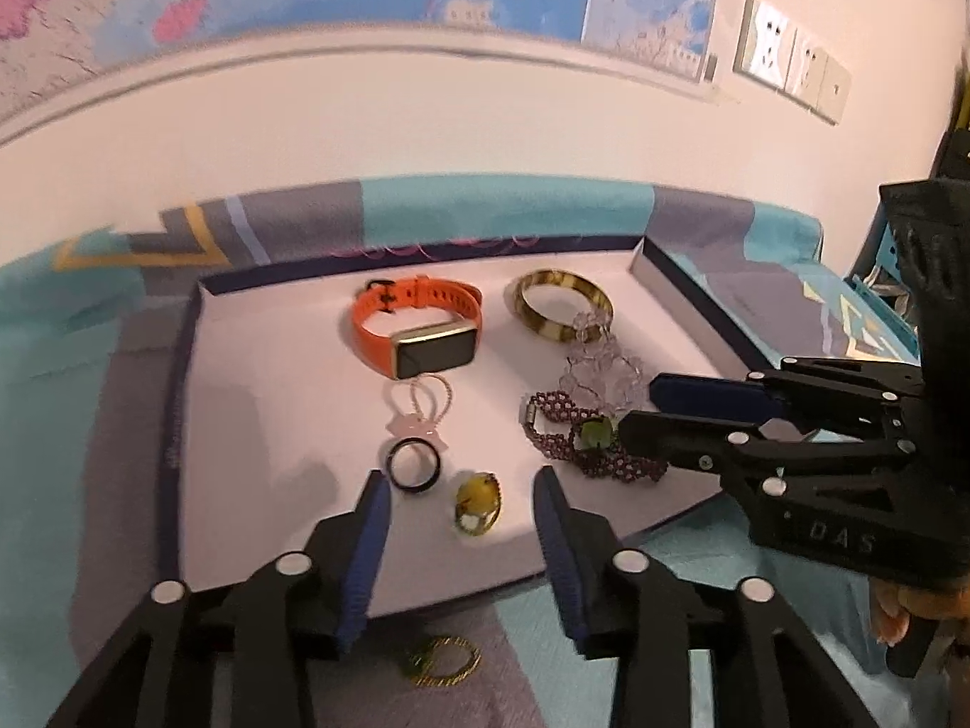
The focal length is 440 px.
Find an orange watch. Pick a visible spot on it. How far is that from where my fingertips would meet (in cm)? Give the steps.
Where the fingertips would meet: pixel (459, 483), depth ~ 13.1 cm
Orange watch: pixel (447, 345), depth ~ 20.3 cm
Forward = object depth - fingertip depth = 20.3 - 13.1 = 7.2 cm
Right of the fingertips ~ -0.6 cm
Down from the fingertips ~ -4.6 cm
Straight-line distance = sqrt(forward**2 + right**2 + down**2) = sqrt(7.2**2 + (-0.6)**2 + (-4.6)**2) = 8.6 cm
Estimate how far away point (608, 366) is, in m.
0.224
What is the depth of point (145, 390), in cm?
18.3
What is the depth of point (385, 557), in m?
0.147
